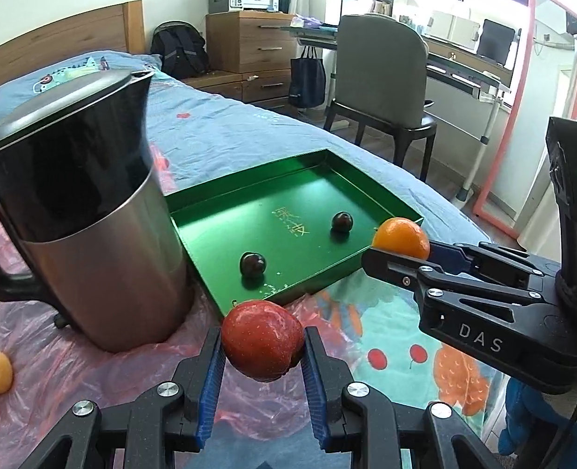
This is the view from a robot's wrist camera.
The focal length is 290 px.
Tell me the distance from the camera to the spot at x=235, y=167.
Around 0.48 metres.
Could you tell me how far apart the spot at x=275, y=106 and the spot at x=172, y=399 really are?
Around 2.03 metres.
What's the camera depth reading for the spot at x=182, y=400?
Around 0.07 metres.
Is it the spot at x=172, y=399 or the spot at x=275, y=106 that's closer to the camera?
The spot at x=172, y=399.
